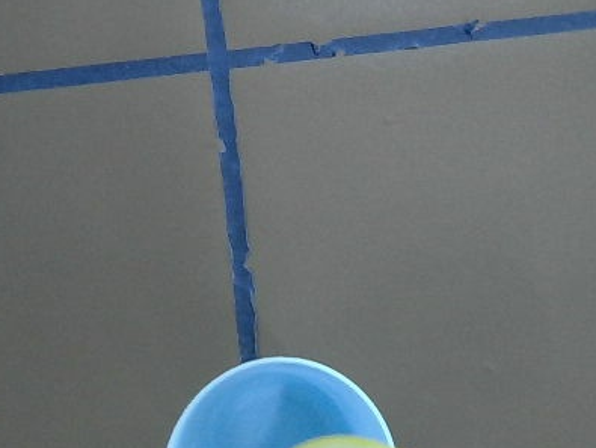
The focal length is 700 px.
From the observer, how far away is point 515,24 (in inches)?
13.89

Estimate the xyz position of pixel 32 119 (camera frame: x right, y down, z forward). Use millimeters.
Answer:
(-128, -50, 335)

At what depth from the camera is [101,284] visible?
1.056 ft

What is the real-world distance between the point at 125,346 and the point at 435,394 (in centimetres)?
14.1

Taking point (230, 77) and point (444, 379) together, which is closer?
point (444, 379)

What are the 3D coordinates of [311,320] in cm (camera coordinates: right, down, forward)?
(0.6, 4.4, 32.2)

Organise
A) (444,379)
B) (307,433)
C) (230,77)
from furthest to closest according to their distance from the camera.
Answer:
(230,77) → (444,379) → (307,433)

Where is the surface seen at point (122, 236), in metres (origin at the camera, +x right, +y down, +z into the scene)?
(-0.082, 0.006, 0.326)

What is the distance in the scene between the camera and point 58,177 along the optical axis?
0.33 meters

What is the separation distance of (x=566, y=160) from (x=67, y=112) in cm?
24.4

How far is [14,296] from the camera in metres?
0.32

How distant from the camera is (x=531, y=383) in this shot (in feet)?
1.05

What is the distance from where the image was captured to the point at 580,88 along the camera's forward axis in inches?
13.69

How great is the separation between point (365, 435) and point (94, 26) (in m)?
0.23

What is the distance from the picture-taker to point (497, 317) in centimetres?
32.6

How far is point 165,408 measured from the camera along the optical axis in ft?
1.03

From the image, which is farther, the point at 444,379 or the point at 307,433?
the point at 444,379

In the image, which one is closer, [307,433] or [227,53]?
[307,433]

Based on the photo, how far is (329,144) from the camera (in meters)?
0.34

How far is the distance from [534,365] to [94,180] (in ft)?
0.73

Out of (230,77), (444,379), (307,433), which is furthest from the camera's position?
(230,77)

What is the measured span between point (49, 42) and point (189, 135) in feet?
0.28

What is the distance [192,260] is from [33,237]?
0.07 meters
